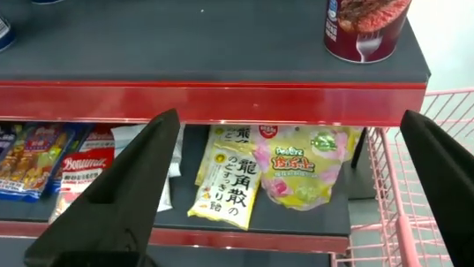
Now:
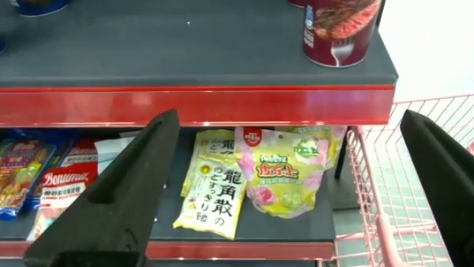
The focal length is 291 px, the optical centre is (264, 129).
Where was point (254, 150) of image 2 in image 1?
[270, 142]
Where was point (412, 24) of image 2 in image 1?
[440, 5]
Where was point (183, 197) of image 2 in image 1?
[197, 186]
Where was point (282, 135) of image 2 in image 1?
[298, 127]
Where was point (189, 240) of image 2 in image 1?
[203, 228]
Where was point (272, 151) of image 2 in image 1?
[288, 143]
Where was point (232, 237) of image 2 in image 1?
[246, 227]
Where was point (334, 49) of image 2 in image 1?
[359, 44]
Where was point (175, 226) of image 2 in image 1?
[189, 215]
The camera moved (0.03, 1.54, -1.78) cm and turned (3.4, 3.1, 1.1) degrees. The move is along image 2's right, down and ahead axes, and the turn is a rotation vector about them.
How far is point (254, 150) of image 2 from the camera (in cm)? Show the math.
Same point in image 1: (270, 142)
Lens distortion: small
Without the rotation = (270, 142) rotated by (-3.4, -3.1, -1.1) degrees = (255, 159)
Shift in y = 159 - 150 = 9 px, too small to triangulate
Estimated depth ≈ 53.2 cm
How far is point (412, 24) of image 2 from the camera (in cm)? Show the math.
Same point in image 1: (440, 5)
Lens distortion: small
Without the rotation = (440, 5) rotated by (-3.4, -3.1, -1.1) degrees = (413, 25)
Shift in x = 413 - 412 = 1 px, too small to triangulate
Estimated depth ≈ 213.0 cm
